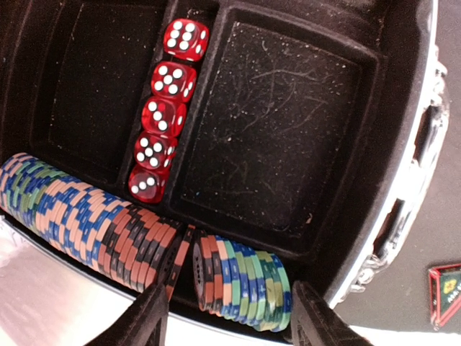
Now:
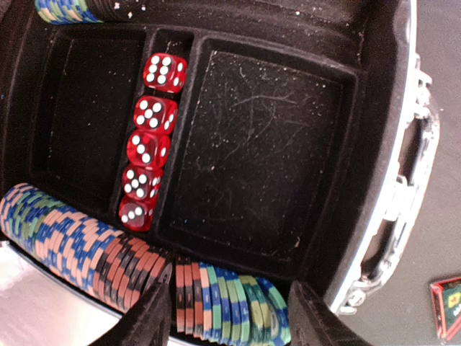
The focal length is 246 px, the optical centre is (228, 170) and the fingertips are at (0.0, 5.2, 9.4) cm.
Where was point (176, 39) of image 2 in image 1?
[198, 7]
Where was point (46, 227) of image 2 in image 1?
[48, 198]
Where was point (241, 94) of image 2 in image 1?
[262, 67]
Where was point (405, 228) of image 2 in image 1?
[412, 211]
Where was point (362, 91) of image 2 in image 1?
[383, 74]
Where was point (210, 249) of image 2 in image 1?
[223, 223]
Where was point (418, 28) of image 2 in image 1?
[438, 20]
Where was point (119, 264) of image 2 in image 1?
[127, 235]
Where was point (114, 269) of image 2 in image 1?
[122, 240]
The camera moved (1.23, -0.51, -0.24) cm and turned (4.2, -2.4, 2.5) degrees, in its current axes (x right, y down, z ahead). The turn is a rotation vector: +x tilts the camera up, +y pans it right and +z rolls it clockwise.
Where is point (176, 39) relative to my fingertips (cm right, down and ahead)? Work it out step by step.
Same point in image 1: (198, 7)
Lens distortion: large, but it has little effect on this depth
Corrected for the turn = (198, 7) rotated by (-4.2, 2.4, -2.5) degrees = (203, 34)
Parallax in x = 203 - 176 = 27 px
Pixels from centre = 203 - 228 = -25 px
Depth = (focal length * move right - pixels from centre * move ahead) / parallax = (246 * 1.23 - (-25) * (-0.24)) / 27 = (302.58 - 6) / 27 = 296.58 / 27 = 11.0 cm
Right of the camera ~ -2.6 cm
Down from the camera ~ -6.6 cm
From the fingertips = (right, down, depth) - fingertips = (-2.6, -6.6, 11.0) - (0.0, 5.2, 9.4) = (-2.6, -11.8, 1.6) cm
Between the fingers? no
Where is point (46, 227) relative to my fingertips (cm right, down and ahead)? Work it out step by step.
Same point in image 1: (48, 198)
Lens distortion: too large to triangulate
Depth by eye ~ 10.1 cm
Right of the camera ~ -9.4 cm
Down from the camera ~ 3.0 cm
From the fingertips = (right, down, depth) - fingertips = (-9.4, 3.0, 10.1) - (0.0, 5.2, 9.4) = (-9.4, -2.2, 0.7) cm
Between the fingers? no
